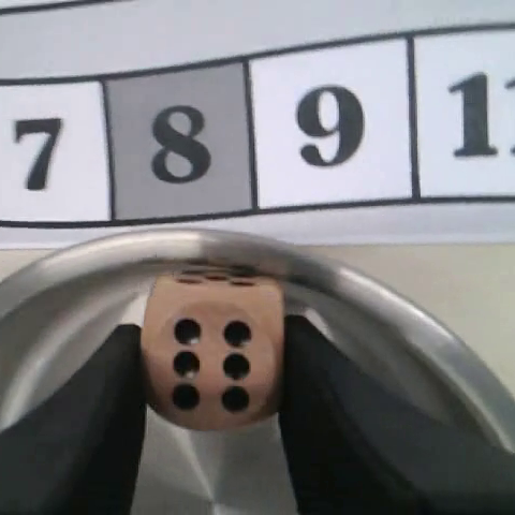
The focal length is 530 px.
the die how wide 2.9 cm
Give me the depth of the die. 10.8 cm
